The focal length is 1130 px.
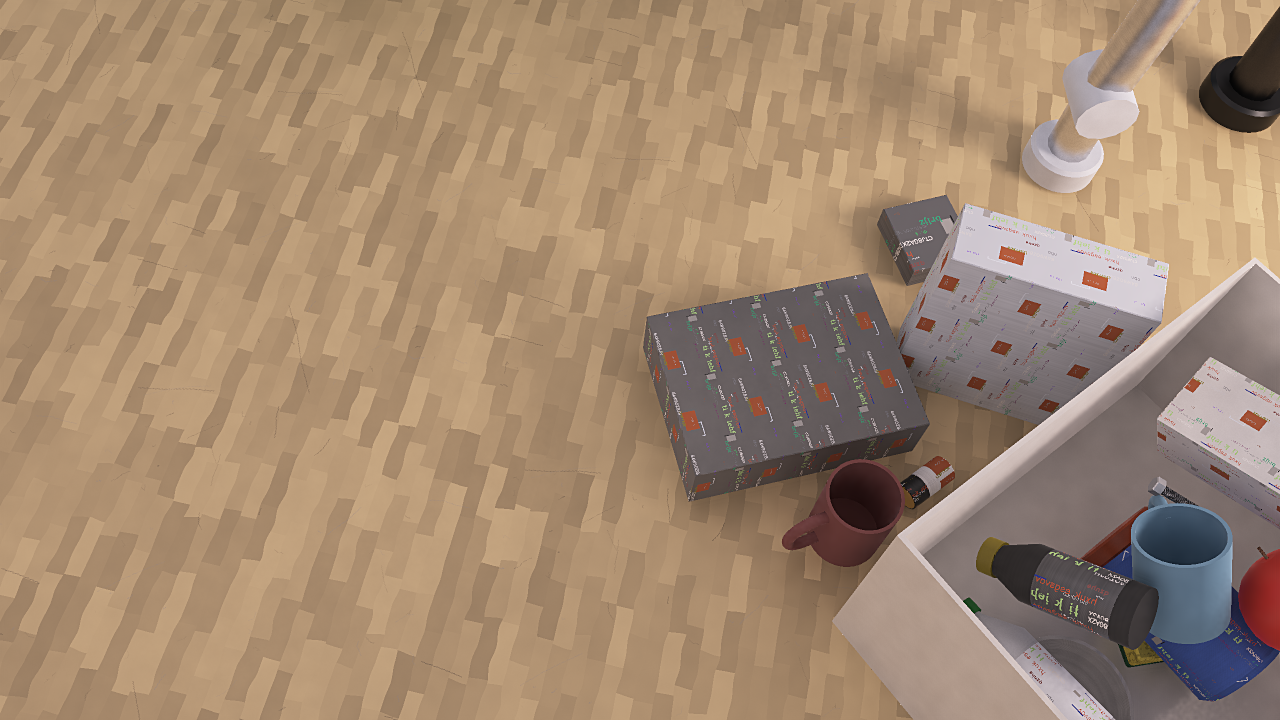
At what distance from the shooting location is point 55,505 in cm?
98.8

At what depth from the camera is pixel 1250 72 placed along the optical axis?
48.17 inches

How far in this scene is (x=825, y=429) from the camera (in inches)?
39.24

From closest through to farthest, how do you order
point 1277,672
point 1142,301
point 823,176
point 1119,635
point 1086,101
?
point 1119,635
point 1142,301
point 1277,672
point 1086,101
point 823,176

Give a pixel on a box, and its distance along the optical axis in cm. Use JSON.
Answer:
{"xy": [781, 385], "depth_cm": 101.5}

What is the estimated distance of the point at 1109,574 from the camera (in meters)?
0.836

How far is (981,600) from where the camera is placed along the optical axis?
992 millimetres

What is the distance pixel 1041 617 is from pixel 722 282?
429mm

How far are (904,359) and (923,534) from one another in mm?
241

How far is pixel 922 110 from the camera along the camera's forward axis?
4.125ft

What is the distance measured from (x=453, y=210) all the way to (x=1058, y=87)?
0.695 metres

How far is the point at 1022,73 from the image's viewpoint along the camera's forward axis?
1292 millimetres

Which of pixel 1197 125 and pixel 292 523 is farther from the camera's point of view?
pixel 1197 125

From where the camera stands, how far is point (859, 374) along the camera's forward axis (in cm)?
102.5

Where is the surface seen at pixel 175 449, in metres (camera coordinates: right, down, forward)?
(-0.417, 0.080, 1.019)

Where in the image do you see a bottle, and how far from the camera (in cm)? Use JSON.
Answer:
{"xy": [1073, 590], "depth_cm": 83.7}

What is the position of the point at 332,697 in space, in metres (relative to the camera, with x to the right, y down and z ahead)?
(-0.251, 0.275, 0.925)

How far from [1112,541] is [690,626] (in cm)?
35.4
